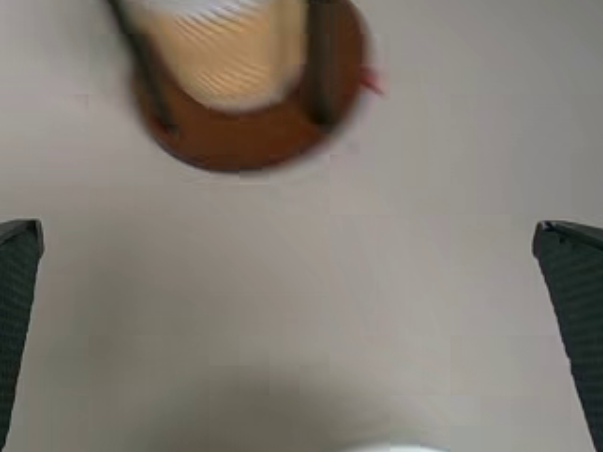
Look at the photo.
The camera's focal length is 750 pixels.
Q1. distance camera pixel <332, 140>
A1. 30.7 centimetres

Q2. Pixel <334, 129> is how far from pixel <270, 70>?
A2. 4.4 centimetres

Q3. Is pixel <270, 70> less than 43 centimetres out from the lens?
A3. Yes

